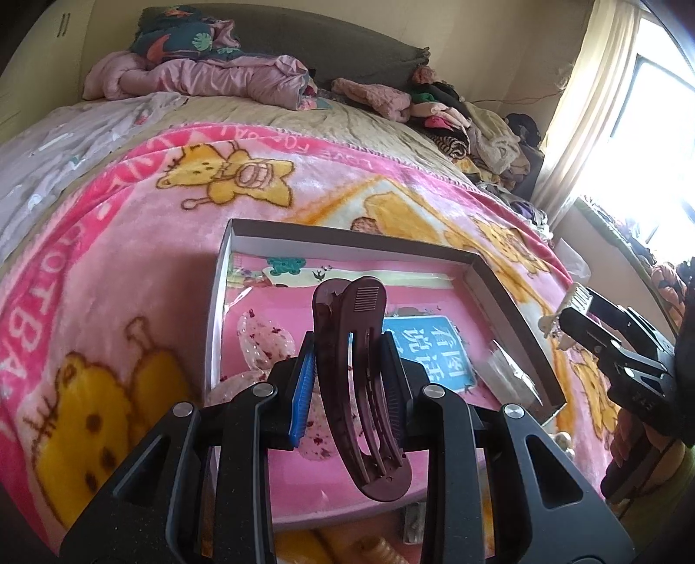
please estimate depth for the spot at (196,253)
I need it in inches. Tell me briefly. 8.6 in or so.
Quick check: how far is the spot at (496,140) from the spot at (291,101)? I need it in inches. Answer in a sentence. It's about 49.9 in.
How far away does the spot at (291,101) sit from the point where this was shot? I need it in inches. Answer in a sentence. It's roughly 33.4 in from the lens.
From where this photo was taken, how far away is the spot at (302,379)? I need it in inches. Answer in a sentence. The spot at (302,379) sits about 3.4 in away.
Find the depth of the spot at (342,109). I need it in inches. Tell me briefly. Close to 45.8 in.
